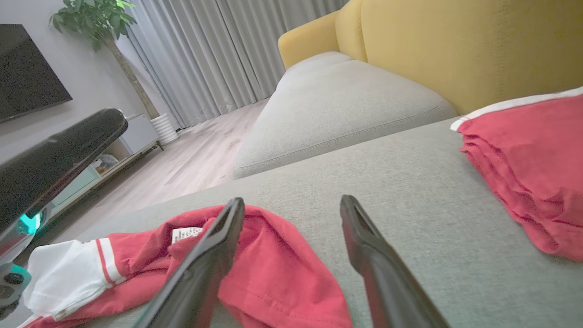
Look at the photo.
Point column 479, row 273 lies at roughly 14.4 centimetres from the camera.
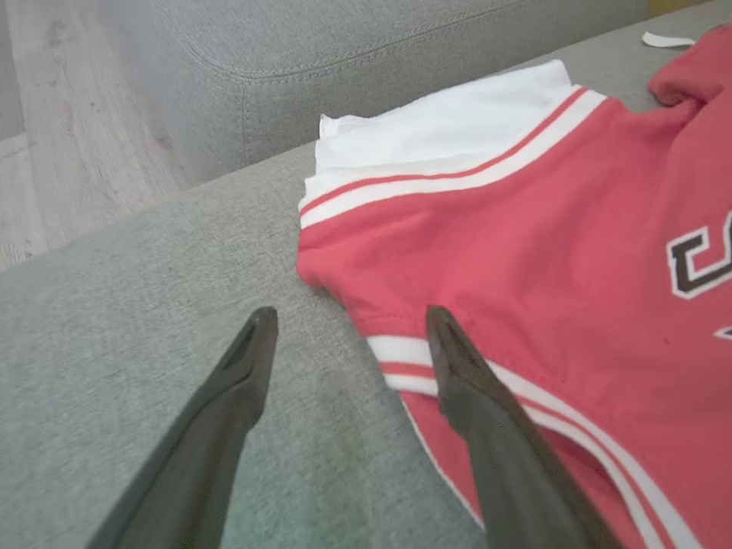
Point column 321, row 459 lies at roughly 11.7 centimetres from the camera.
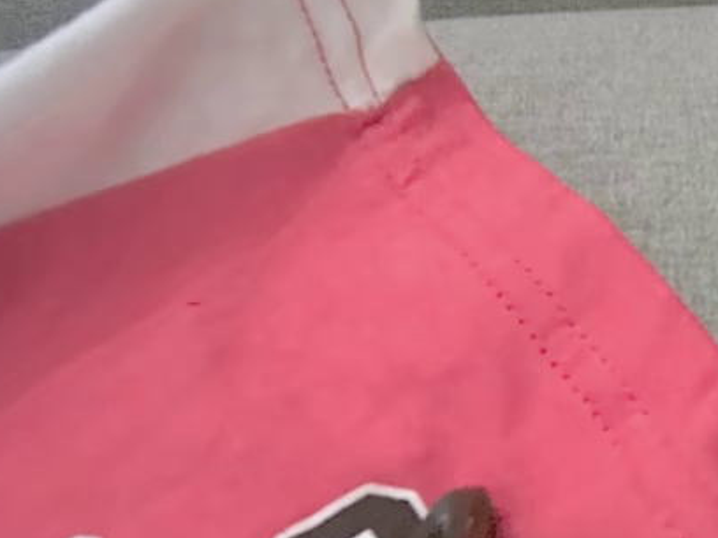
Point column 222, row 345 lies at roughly 14.0 centimetres from the camera.
